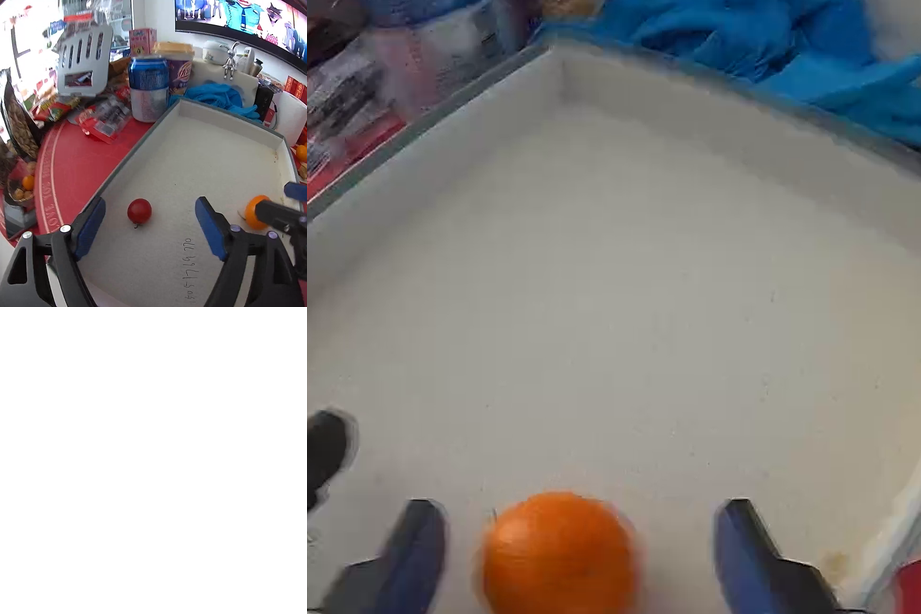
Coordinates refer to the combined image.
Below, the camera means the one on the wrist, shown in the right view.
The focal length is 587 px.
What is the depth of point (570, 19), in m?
0.235
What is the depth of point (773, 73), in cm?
20.3
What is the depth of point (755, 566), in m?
0.091
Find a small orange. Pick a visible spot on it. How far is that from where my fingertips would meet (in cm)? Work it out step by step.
Where the fingertips would meet: pixel (583, 522), depth ≈ 12.9 cm
Small orange: pixel (559, 571), depth ≈ 11.0 cm
Forward = object depth - fingertip depth = 11.0 - 12.9 = -1.9 cm
Right of the fingertips ≈ -0.5 cm
Down from the fingertips ≈ 0.5 cm
Straight-line distance = √(forward² + right² + down²) = √((-1.9)² + (-0.5)² + 0.5²) = 2.0 cm
